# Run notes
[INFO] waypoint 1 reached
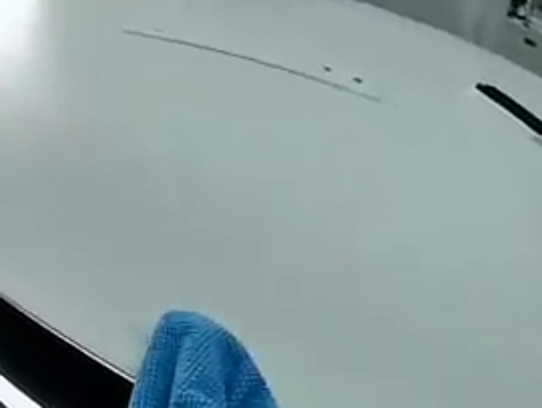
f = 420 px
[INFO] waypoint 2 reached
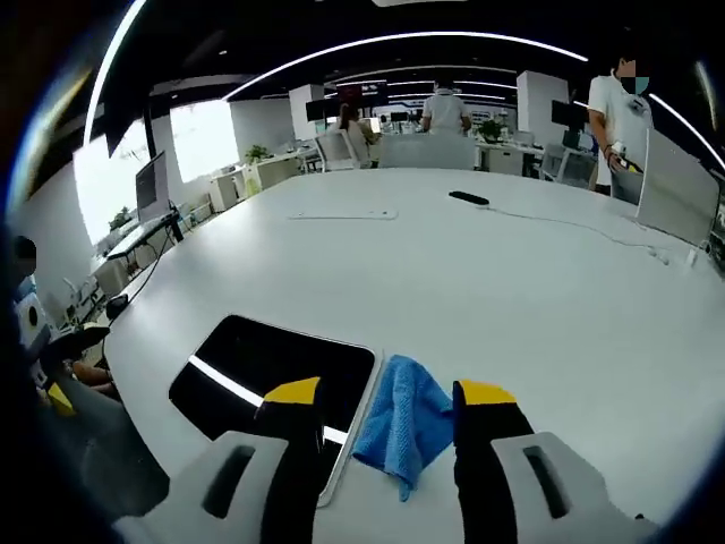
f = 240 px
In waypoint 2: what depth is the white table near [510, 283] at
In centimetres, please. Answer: The white table near [510, 283] sits about 29.3cm away.
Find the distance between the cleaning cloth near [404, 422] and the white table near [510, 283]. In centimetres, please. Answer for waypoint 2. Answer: Around 23.8cm, point to point.
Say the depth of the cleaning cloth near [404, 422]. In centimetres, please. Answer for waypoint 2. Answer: Around 15.1cm.
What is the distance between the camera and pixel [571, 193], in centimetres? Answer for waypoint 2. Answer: Roughly 66.4cm from the viewpoint.
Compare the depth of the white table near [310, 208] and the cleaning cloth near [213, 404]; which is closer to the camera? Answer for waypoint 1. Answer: The cleaning cloth.
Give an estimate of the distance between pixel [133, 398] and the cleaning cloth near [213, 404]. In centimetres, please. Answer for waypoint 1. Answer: Straight line: 3.0cm.
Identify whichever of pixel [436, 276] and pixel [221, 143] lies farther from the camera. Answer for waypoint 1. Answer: That would be pixel [221, 143].
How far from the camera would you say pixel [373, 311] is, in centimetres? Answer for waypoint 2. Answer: Somewhere near 28.4cm.
